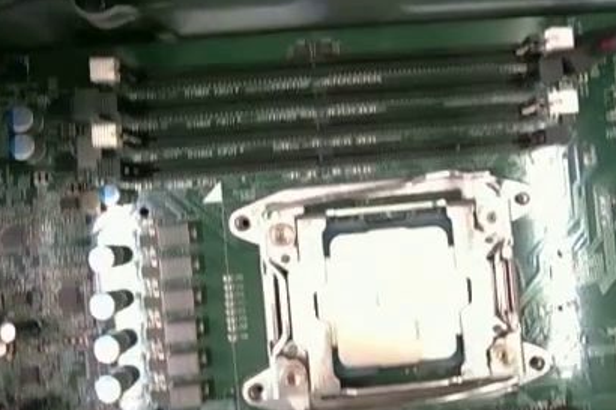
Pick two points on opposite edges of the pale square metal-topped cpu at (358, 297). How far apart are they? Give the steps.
True span ~ 8.5 cm
Edge pixels: (263, 310), (519, 276)
Apparent span = sqrt((519 - 263)**2 + (310 - 276)**2) = 258 px
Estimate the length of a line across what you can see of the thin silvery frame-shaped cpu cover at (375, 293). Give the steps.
True span ~ 8.4 cm
Edge pixels: (263, 310), (517, 273)
Apparent span = sqrt((517 - 263)**2 + (310 - 273)**2) = 257 px
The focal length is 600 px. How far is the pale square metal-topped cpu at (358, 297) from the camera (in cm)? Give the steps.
Depth = focal length * true span / apparent span = 600 * 8.5 / 258 = 19.8 cm
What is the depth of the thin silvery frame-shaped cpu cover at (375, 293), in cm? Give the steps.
Depth = focal length * true span / apparent span = 600 * 8.4 / 257 = 19.6 cm
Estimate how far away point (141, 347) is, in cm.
19.4
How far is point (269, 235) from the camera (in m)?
0.193
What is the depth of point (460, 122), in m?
0.202
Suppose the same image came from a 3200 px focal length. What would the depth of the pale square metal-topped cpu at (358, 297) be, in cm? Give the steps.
Depth = focal length * true span / apparent span = 3200 * 8.5 / 258 = 105.4 cm
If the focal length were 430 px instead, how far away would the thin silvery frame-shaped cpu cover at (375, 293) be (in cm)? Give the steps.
Depth = focal length * true span / apparent span = 430 * 8.4 / 257 = 14.1 cm
